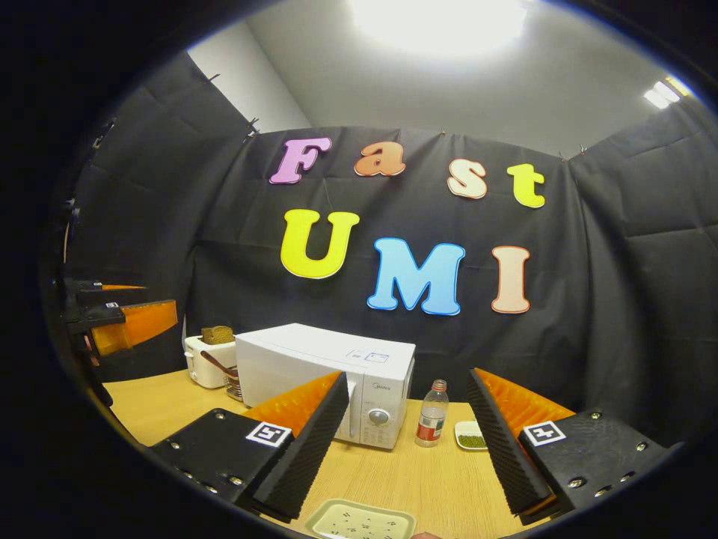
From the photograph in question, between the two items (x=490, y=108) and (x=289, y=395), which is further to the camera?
(x=490, y=108)

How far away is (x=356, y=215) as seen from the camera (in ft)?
3.26

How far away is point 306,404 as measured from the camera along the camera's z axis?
0.10 m

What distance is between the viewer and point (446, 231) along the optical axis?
2.995 feet

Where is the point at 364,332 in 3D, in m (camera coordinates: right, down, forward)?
(0.016, 0.283, 0.919)

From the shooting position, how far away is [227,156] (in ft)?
3.79

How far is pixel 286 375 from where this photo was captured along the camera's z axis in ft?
1.51

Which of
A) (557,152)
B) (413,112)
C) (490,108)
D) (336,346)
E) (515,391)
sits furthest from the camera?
(413,112)

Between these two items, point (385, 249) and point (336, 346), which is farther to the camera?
point (385, 249)

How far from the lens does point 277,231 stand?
3.405ft

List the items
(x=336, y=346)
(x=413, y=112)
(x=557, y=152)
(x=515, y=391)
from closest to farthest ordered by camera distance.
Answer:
(x=515, y=391)
(x=336, y=346)
(x=557, y=152)
(x=413, y=112)

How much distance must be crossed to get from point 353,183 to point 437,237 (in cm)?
47.4

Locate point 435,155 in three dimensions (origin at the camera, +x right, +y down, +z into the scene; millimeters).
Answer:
(340, -628, 989)

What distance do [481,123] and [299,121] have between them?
1.95 metres

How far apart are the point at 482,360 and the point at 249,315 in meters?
1.03

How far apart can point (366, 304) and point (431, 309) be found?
0.25 m

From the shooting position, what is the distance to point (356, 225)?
0.99 metres

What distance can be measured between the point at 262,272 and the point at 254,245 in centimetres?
15.4

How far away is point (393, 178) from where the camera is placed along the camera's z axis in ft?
3.28

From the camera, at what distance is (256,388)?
48.3cm

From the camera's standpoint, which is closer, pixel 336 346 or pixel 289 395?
pixel 289 395

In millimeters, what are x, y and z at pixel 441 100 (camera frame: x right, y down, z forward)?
(668, -1850, 1654)

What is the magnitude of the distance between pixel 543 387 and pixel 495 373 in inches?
10.00
